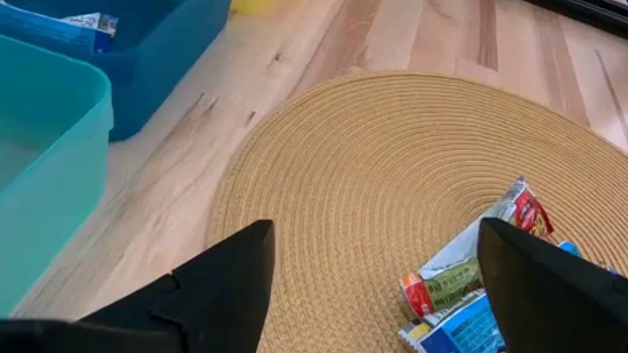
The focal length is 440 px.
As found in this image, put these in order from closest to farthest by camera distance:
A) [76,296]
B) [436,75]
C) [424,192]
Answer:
[76,296]
[424,192]
[436,75]

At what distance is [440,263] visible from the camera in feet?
0.796

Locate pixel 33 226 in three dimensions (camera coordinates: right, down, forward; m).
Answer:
(-0.109, 0.020, 0.178)

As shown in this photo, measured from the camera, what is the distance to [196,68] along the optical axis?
322 mm

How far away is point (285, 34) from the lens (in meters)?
0.376

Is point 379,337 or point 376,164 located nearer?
point 379,337

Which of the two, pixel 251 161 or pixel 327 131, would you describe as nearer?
pixel 251 161

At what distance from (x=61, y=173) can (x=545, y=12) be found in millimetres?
588

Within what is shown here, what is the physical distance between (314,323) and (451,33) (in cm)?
35.2

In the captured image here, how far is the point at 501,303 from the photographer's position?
92mm

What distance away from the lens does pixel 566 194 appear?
0.317 m

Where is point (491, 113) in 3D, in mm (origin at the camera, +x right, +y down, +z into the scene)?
(150, -53, 364)

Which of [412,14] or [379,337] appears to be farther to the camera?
[412,14]

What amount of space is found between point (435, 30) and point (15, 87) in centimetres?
36.9

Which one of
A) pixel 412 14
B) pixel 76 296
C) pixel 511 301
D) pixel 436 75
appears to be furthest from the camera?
pixel 412 14

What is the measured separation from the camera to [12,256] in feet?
0.570

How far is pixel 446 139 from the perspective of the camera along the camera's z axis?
0.329 meters

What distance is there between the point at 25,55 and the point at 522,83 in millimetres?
393

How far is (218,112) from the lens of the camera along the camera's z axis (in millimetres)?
297

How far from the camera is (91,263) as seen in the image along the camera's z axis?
21.2 centimetres

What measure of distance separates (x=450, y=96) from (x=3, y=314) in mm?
327

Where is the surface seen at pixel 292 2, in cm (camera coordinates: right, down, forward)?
(-2.0, -16.6, 41.7)

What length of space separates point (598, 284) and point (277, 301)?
0.549 feet
